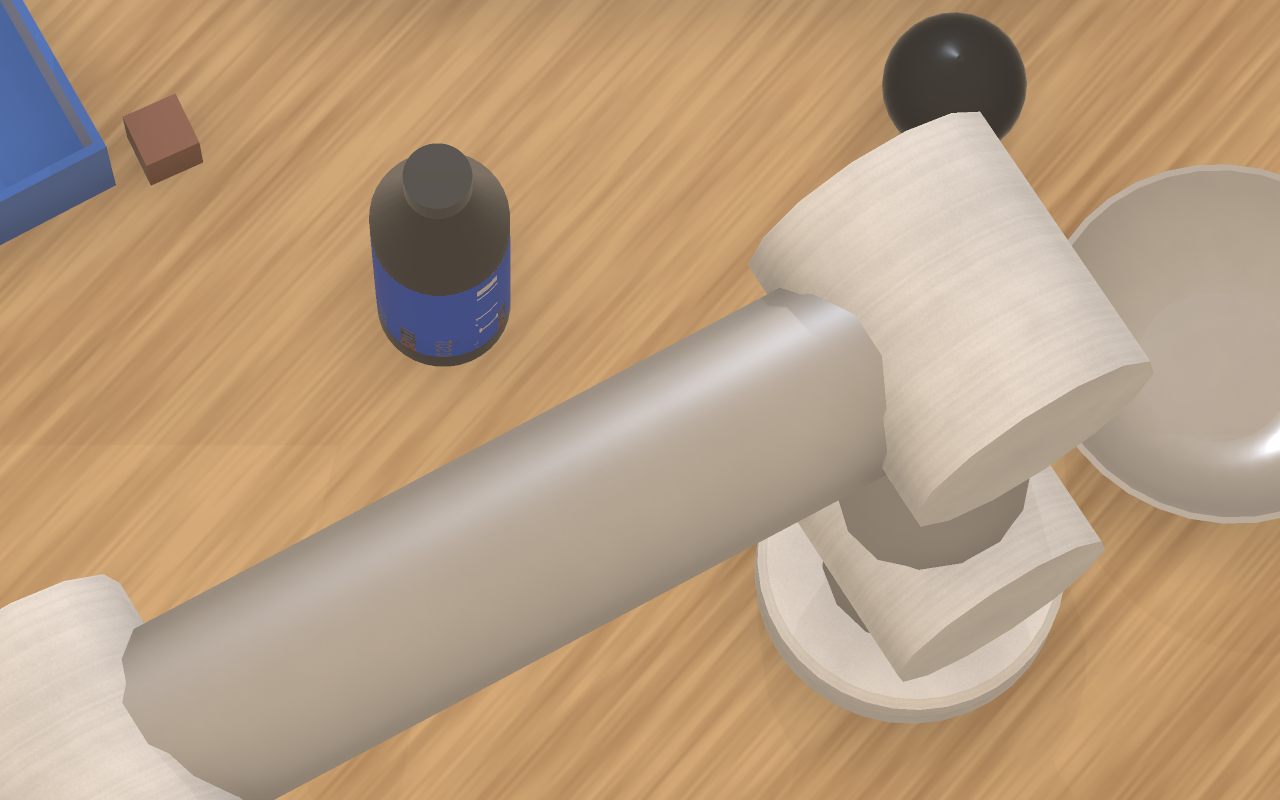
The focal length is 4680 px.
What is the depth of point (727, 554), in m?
1.731
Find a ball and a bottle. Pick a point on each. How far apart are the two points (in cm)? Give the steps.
Ball: at (954, 73), depth ≈ 214.2 cm
Bottle: at (441, 256), depth ≈ 203.8 cm
Offset in the image plane ≈ 24.6 cm
Depth offset = 214.2 − 203.8 = 10.4 cm
Total distance = √(offset in the image plane² + depth offset²) = √(24.6² + 10.4²) = 26.7 cm
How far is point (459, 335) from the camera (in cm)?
212.3
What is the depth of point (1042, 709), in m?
2.123
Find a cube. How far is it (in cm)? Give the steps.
Location: (163, 139)
Opposite edges: (148, 106), (178, 172)
Apparent span = √((178 − 148)² + (172 − 106)²) = 72 px
Real span ≈ 3.4 cm
Depth = focal length × real span / apparent span = 4680 × 3.4 / 72 = 221.0 cm
